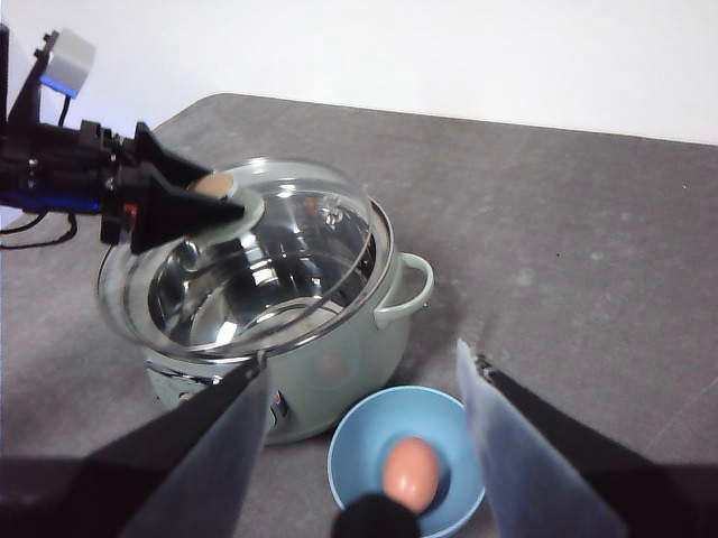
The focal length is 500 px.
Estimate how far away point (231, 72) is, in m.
1.024
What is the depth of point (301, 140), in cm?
87.1
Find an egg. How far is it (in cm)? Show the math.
Position in the image: (410, 472)
Opposite edges: (388, 457), (437, 487)
Size in pixels = √((437 − 388)² + (487 − 457)²) = 57 px
Real size ≈ 4.3 cm
Distance = focal length × real size ÷ size in pixels = 500 × 4.3 ÷ 57 = 37.7 cm
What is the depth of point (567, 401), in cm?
45.1
